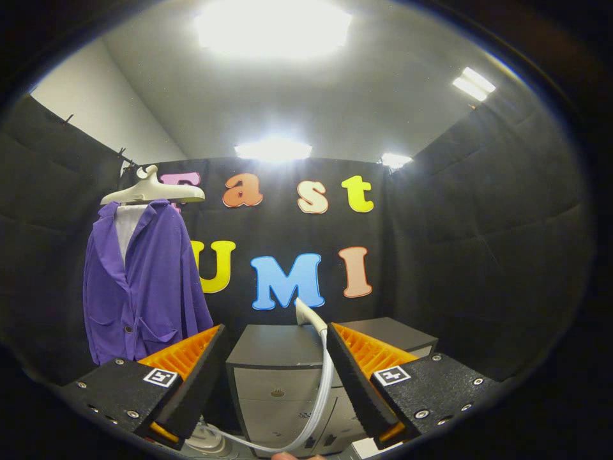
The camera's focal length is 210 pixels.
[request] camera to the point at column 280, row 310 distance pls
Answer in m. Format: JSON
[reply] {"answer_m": 0.937}
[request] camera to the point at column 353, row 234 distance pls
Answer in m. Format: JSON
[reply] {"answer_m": 1.136}
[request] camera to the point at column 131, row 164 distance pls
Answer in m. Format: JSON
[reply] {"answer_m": 1.119}
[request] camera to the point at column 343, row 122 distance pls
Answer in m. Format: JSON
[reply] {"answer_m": 2.593}
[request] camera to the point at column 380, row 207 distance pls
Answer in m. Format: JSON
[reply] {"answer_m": 1.220}
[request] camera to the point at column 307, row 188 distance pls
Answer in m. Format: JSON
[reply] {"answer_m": 1.196}
